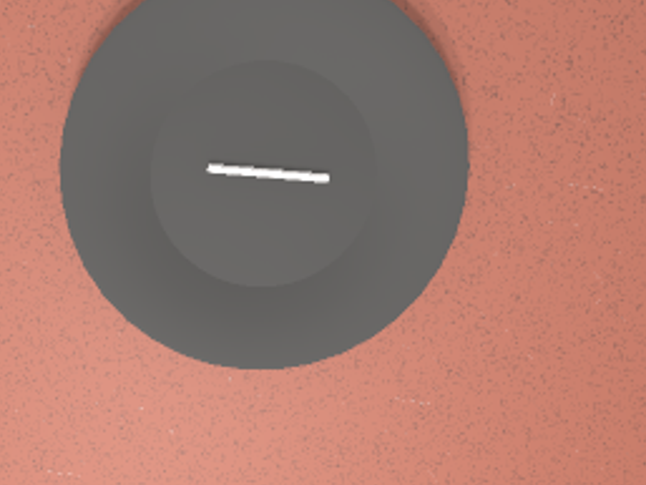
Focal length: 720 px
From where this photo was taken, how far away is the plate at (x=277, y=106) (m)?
0.387
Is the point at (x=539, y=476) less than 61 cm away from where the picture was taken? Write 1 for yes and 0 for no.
1
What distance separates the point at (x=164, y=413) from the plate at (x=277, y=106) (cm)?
19.4
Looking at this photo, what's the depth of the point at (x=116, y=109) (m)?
0.366
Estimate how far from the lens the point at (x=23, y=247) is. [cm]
38.7
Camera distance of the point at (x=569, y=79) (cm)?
41.2
